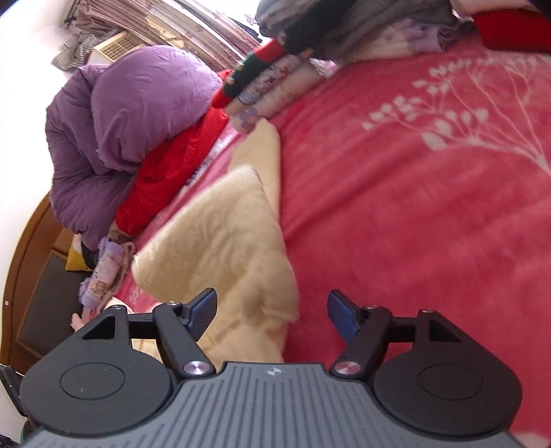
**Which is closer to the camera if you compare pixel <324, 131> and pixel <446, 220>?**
pixel <446, 220>

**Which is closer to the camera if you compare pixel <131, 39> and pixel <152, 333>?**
pixel <152, 333>

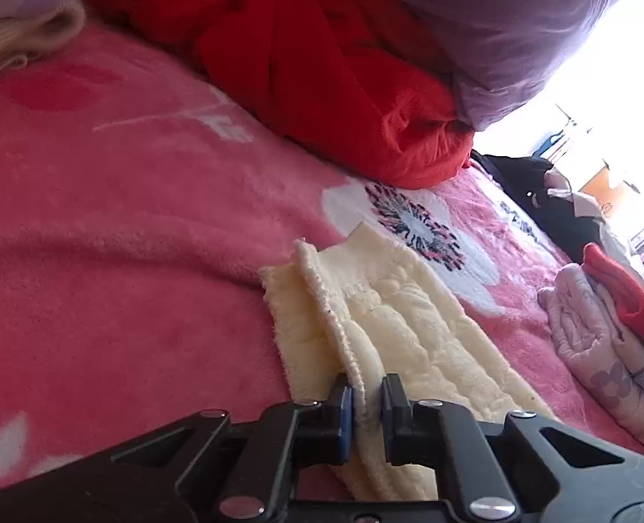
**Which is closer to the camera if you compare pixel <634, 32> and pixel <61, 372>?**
pixel <61, 372>

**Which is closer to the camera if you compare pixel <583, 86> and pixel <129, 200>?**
pixel <129, 200>

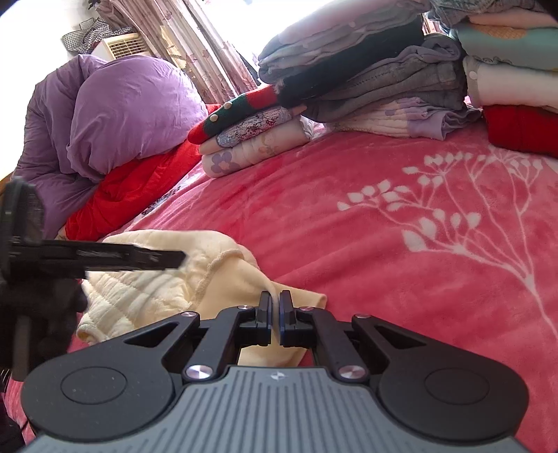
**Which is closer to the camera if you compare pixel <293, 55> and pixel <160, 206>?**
pixel <293, 55>

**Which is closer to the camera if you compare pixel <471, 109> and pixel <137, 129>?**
pixel <471, 109>

